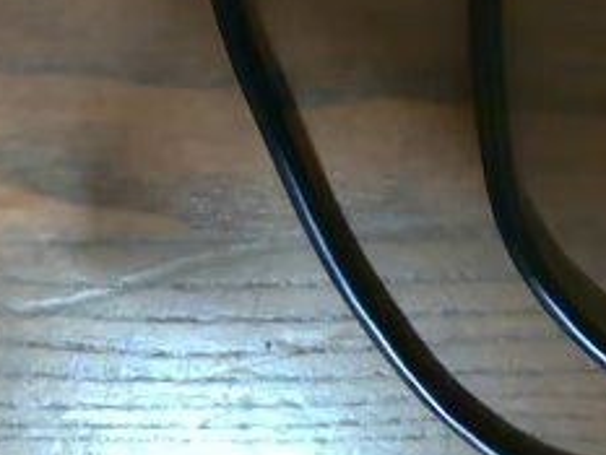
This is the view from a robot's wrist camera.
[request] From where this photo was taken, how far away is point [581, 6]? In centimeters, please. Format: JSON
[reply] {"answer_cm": 12.6}
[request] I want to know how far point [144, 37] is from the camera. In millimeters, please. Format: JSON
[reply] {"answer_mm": 132}
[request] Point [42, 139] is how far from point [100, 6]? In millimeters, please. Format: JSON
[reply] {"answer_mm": 23}
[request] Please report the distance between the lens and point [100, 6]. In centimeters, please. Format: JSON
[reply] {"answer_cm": 13.1}
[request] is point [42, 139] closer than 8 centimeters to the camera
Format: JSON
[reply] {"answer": false}
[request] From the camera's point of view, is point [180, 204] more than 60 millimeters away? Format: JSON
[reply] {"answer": true}
